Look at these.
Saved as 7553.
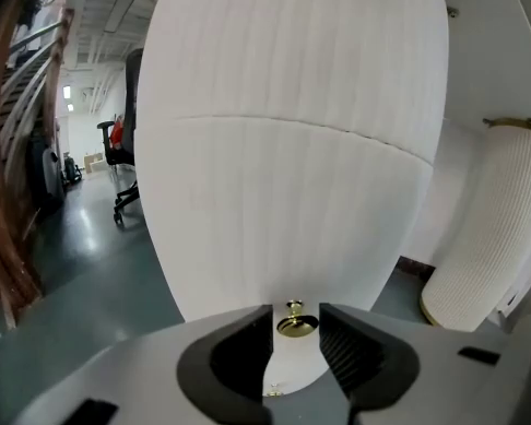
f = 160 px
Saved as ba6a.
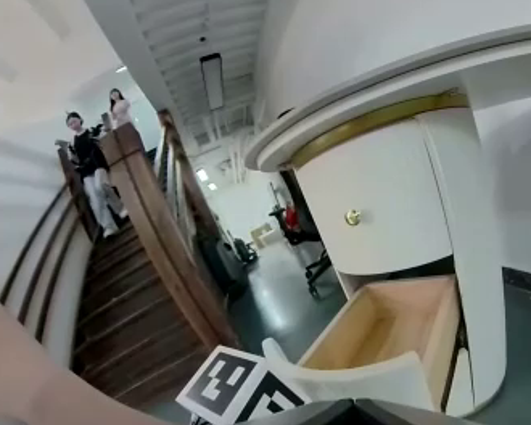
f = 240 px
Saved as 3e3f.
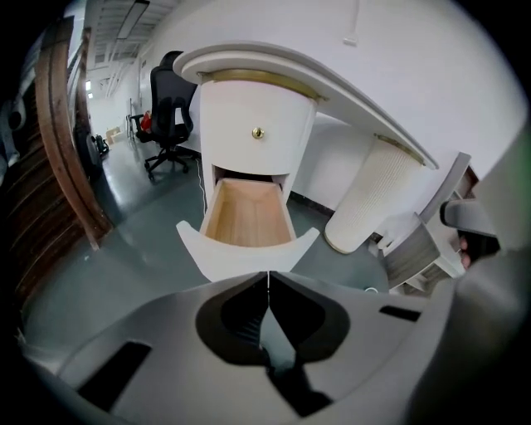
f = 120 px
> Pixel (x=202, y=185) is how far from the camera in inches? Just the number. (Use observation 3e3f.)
42.2
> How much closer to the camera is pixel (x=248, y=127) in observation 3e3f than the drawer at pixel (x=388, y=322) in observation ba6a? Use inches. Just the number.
7.7
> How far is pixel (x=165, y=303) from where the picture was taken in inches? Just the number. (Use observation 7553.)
18.4
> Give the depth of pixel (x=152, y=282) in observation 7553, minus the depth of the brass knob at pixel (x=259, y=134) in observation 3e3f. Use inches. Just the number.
11.2
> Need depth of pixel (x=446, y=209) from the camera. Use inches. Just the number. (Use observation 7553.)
16.6
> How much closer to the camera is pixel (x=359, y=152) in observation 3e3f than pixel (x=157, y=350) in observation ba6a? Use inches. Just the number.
32.8
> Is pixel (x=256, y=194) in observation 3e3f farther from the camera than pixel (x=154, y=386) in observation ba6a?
no
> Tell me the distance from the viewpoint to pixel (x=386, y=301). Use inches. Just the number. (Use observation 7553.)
17.4
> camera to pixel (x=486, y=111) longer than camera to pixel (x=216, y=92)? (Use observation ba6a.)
no
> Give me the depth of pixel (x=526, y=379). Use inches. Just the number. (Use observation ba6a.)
10.6
